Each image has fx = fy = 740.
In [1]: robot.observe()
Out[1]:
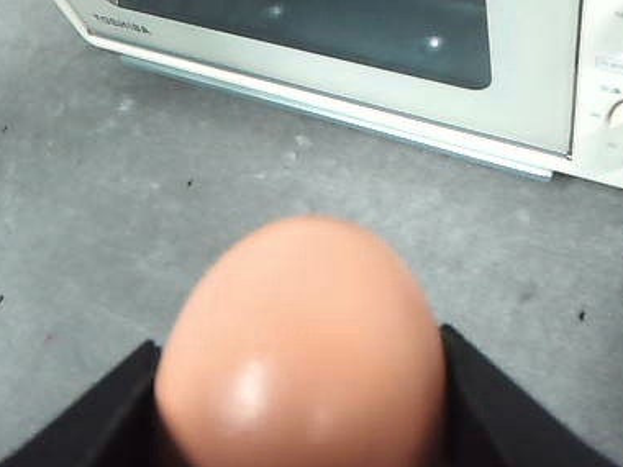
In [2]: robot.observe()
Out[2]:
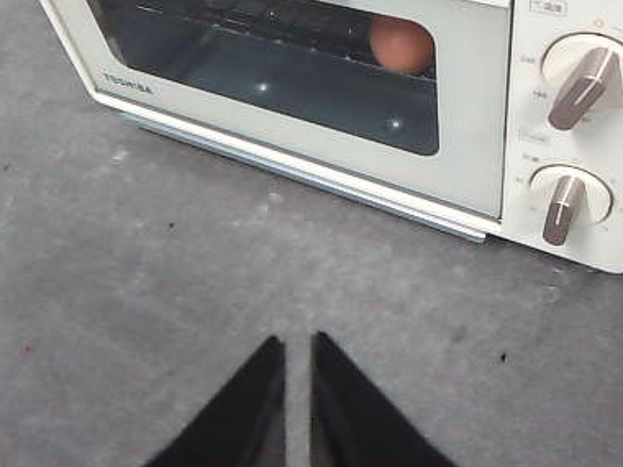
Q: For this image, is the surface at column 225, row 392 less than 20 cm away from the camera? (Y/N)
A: Y
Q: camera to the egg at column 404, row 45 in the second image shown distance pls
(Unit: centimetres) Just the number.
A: 32.9
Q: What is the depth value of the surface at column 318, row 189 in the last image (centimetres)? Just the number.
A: 46.6
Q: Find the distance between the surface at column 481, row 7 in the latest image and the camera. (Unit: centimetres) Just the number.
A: 28.6
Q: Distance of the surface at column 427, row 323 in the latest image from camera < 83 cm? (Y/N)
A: Y
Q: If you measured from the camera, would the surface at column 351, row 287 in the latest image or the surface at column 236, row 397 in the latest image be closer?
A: surface at column 236, row 397 in the latest image
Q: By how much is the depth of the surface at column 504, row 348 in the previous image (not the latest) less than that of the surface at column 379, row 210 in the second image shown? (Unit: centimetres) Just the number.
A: 11.6
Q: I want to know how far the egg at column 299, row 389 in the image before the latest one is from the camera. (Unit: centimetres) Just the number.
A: 9.2
